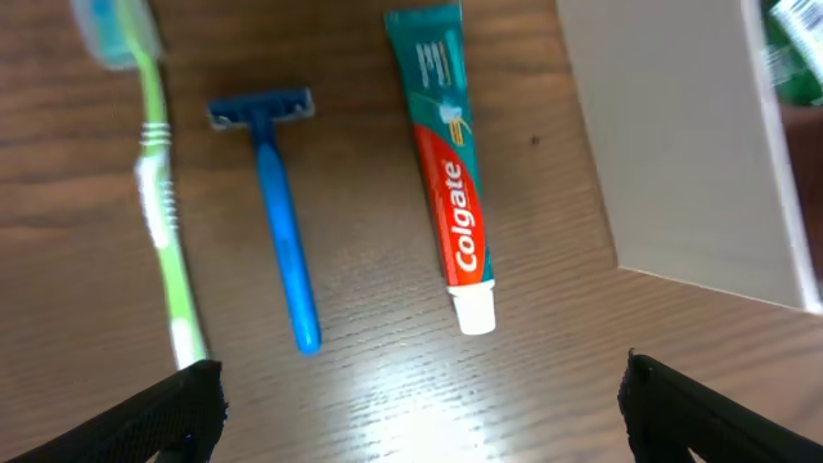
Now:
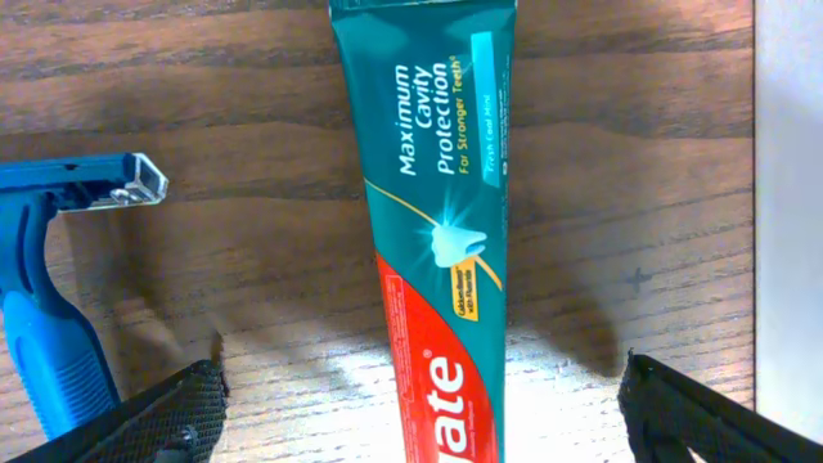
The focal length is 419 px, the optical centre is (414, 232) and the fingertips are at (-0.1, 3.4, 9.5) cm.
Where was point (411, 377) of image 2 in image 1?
[437, 175]
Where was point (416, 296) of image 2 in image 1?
[435, 136]
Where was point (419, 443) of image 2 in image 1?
[443, 204]
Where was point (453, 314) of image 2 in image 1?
[452, 143]
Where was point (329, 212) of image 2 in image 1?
[386, 117]
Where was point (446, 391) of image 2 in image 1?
[454, 178]
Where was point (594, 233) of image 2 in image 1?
[510, 120]
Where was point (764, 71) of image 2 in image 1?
[569, 44]
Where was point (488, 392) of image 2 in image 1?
[472, 178]
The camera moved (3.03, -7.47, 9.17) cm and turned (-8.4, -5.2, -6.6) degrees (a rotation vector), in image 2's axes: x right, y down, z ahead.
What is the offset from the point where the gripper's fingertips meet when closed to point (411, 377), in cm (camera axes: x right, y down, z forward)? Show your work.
Match in image 1: (437, 175)
Lens distortion: small
Without the rotation = (437, 175) rotated by (8.4, 5.2, 6.6) degrees = (487, 115)
Disparity in y = 115 - 377 = -262 px
Pixels from centre = 115 - 232 = -117 px
Depth = (focal length · move down - pixels from centre · move ahead) / disparity = (419 · (-7.47) - (-117) · 9.17) / (-262) = (-3129.93 - (-1072.89)) / (-262) = -2057.04 / (-262) = 7.9 cm
Right of the camera = (x - centre x) · depth / focal length = (411 - 414) · 7.9 / 419 = -0.1 cm
Down from the camera = (y - centre y) · depth / focal length = (377 - 232) · 7.9 / 419 = 2.7 cm
From the fingertips = (right, down, depth) - fingertips = (-0.1, 2.7, 7.9) - (-0.1, 3.4, 9.5) = (0.0, -0.7, -1.6) cm
Between the fingers? maybe
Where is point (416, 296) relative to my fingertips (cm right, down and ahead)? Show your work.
Match in image 1: (435, 136)
Lens distortion: small
Without the rotation = (435, 136) rotated by (8.4, 5.2, 6.6) degrees = (490, 73)
Disparity in y = 73 - 296 = -223 px
Pixels from centre = 73 - 232 = -159 px
Depth = (focal length · move down - pixels from centre · move ahead) / disparity = (419 · (-7.47) - (-159) · 9.17) / (-223) = (-3129.93 - (-1458.03)) / (-223) = -1671.9 / (-223) = 7.5 cm
Right of the camera = (x - centre x) · depth / focal length = (416 - 414) · 7.5 / 419 = 0.0 cm
Down from the camera = (y - centre y) · depth / focal length = (296 - 232) · 7.5 / 419 = 1.1 cm
From the fingertips = (right, down, depth) - fingertips = (0.0, 1.1, 7.5) - (-0.1, 3.4, 9.5) = (0.1, -2.3, -2.0) cm
Between the fingers? no
